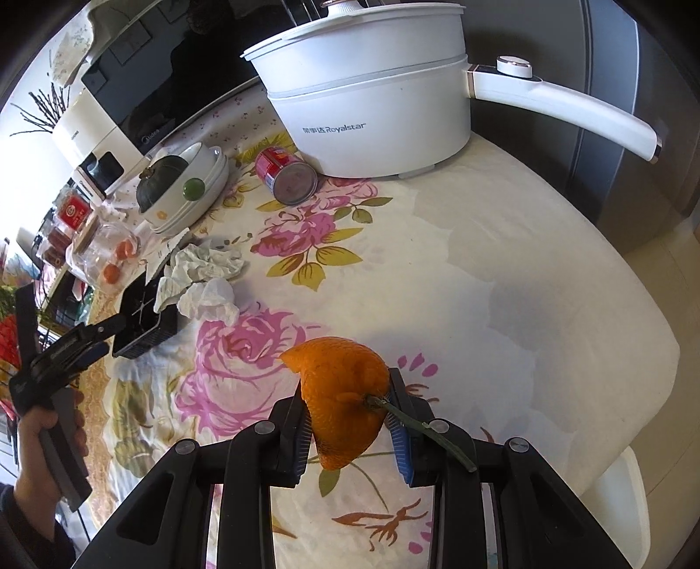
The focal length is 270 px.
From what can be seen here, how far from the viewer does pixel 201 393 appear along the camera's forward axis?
0.682 ft

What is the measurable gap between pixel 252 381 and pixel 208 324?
0.280 feet

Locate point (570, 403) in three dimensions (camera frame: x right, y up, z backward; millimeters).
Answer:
(137, -60, -119)

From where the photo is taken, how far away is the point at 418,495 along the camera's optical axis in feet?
0.41

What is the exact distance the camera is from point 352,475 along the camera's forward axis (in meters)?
0.14

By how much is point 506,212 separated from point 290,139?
338 millimetres

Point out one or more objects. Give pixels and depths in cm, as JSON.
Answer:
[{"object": "green stem", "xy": [410, 420], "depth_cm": 7.8}, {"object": "white electric pot", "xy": [372, 96], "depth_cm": 16.5}]

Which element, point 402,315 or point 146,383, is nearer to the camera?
point 402,315

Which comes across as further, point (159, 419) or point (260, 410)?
point (159, 419)

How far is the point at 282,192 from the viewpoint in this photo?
0.26m

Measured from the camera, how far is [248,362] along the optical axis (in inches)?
8.02

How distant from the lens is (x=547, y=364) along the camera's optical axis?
0.14 m

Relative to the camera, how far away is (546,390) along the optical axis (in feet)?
0.42

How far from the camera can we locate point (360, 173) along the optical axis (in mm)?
244

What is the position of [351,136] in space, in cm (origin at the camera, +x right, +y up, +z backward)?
(0.0, 15.1, -20.4)

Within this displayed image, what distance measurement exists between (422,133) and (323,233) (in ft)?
0.44

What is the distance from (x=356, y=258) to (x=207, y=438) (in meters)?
0.20

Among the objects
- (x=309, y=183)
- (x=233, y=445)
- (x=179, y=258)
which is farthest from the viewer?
(x=309, y=183)
